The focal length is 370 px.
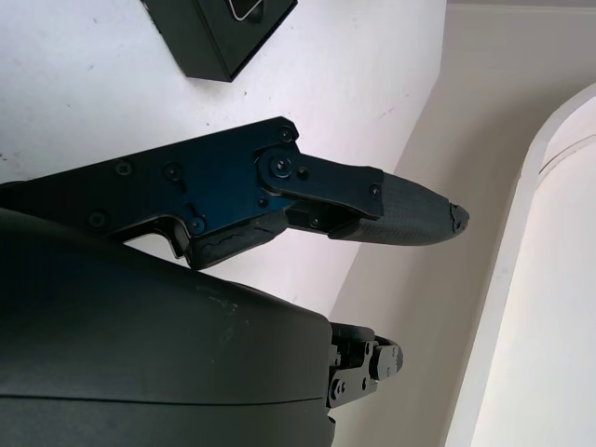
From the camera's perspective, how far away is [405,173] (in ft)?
3.09

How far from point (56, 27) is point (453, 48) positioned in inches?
44.99

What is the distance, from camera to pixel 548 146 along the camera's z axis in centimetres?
77.8

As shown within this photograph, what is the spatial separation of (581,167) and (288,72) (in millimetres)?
873

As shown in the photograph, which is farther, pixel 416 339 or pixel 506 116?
pixel 506 116

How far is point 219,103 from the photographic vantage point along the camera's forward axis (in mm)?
266

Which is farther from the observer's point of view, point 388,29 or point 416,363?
point 416,363

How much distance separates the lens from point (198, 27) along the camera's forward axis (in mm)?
187

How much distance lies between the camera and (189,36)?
19.6 centimetres

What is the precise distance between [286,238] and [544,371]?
0.60 meters

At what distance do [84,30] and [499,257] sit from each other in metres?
0.72

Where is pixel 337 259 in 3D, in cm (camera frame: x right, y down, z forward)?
(5.5, 6.1, 63.7)

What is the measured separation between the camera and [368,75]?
505 mm

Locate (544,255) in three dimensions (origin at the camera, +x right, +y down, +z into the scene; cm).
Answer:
(52.4, 6.9, 79.8)

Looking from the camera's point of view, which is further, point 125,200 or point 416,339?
point 416,339

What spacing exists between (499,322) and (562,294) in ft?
0.73

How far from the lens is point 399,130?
0.74 m

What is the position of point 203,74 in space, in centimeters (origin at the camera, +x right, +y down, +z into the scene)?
(-6.1, -8.9, 21.7)

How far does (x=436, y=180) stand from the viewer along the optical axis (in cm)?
93.0

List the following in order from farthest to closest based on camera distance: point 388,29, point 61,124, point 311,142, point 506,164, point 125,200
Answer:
point 506,164 → point 388,29 → point 311,142 → point 61,124 → point 125,200

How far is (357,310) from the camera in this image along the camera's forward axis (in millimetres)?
807

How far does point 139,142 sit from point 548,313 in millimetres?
824

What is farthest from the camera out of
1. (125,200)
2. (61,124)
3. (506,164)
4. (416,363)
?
(506,164)
